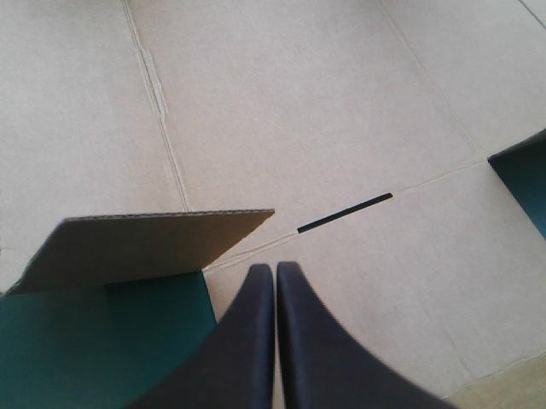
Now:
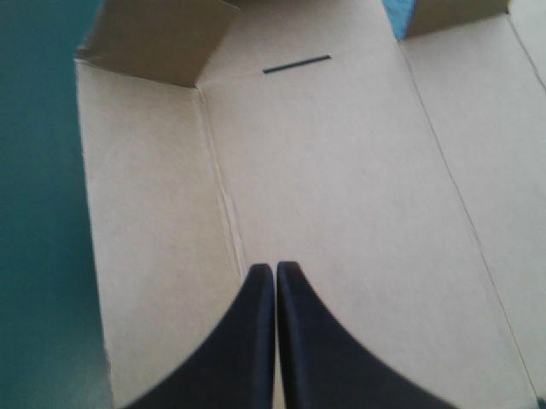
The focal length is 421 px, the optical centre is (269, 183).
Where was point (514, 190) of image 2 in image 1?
[437, 16]
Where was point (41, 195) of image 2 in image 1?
out of view
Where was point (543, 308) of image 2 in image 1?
[487, 105]
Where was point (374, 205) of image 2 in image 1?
[304, 44]
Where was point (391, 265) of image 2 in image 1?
[327, 90]
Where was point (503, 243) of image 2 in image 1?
[435, 58]
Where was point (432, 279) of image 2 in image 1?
[371, 96]
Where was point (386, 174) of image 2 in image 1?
[311, 18]
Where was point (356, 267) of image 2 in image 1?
[291, 96]
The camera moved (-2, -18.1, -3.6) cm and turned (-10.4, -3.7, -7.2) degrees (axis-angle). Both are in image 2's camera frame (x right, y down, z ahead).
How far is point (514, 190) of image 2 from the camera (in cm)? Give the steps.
In image 1: (437, 16)
Lens distortion: small
Corrected for the turn = (437, 16) rotated by (10.4, 3.7, 7.2) degrees = (514, -59)
Shift in y = -59 − 190 = -249 px
Pixels from centre = -59 − 183 = -242 px
Depth = (focal length × move down − pixels from centre × move ahead) / shift = (421 × (-18.1) − (-242) × (-3.6)) / (-249) = (-7620.1 − 871.2) / (-249) = -8491.3 / (-249) = 34.1 cm
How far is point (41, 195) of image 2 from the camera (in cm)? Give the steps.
In image 1: out of view, so can't triangulate
Estimated depth ≈ 34.3 cm
